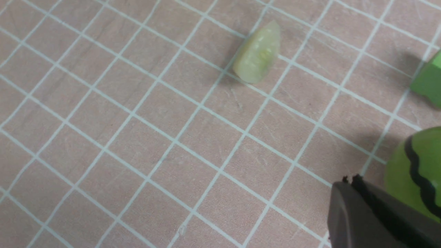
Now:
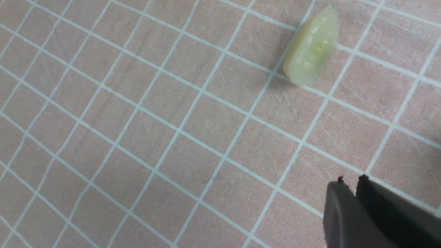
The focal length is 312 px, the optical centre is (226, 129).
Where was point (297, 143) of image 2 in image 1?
[241, 133]
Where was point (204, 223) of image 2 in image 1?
[150, 199]
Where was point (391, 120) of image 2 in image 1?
[317, 120]
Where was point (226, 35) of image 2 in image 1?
[185, 33]
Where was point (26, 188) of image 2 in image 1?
out of view
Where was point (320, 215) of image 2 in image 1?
[255, 195]
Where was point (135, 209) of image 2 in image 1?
[81, 184]
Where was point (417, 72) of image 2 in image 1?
[339, 84]
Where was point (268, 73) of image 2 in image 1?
[219, 71]
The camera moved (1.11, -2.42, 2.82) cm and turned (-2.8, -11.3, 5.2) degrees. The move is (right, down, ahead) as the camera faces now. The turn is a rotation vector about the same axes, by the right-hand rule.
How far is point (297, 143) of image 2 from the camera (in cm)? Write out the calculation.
Match in image 1: (241, 133)
Lens distortion: small
Corrected for the turn = (241, 133) rotated by (2.8, 11.3, -5.2) degrees = (304, 113)
Disparity in y = 113 - 143 = -30 px
Pixels from centre = 113 - 129 = -16 px
Depth = (focal length * move down - pixels from centre * move ahead) / disparity = (312 * (-2.42) - (-16) * 2.82) / (-30) = (-755.04 - (-45.12)) / (-30) = -709.92 / (-30) = 23.7 cm
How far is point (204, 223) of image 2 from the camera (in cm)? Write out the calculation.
Match in image 1: (150, 199)
Lens distortion: small
Corrected for the turn = (150, 199) rotated by (2.8, 11.3, -5.2) degrees = (219, 185)
Disparity in y = 185 - 223 = -38 px
Pixels from centre = 185 - 129 = 56 px
Depth = (focal length * move down - pixels from centre * move ahead) / disparity = (312 * (-2.42) - 56 * 2.82) / (-38) = (-755.04 - 157.92) / (-38) = -912.96 / (-38) = 24.0 cm
